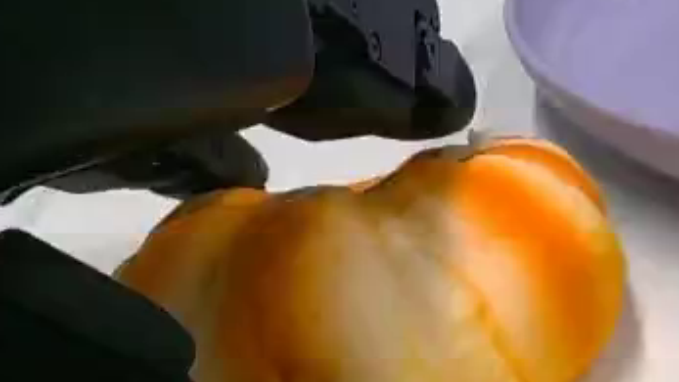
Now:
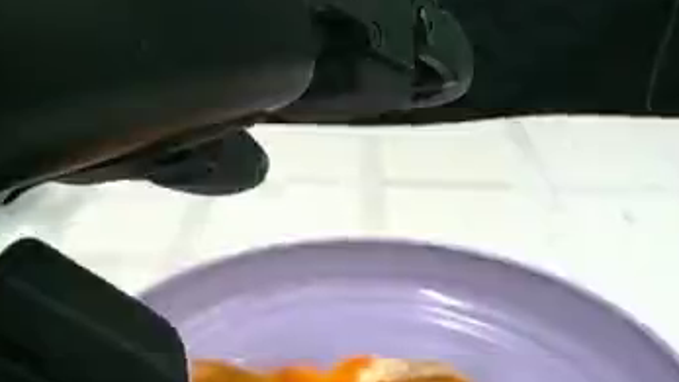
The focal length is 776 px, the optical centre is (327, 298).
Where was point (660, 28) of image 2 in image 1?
out of view
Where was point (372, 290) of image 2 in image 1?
out of view
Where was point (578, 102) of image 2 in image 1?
out of view
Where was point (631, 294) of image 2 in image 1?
out of view
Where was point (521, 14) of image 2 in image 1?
out of view
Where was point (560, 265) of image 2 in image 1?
out of view
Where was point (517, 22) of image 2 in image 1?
out of view
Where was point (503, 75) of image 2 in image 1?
out of view
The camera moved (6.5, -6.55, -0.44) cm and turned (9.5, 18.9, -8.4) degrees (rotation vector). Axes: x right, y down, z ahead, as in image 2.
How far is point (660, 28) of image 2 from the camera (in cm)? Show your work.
In image 1: out of view, so can't triangulate
Estimated depth ≈ 63.3 cm
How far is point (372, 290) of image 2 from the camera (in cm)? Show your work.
In image 1: out of view, so can't triangulate
Estimated depth ≈ 30.6 cm
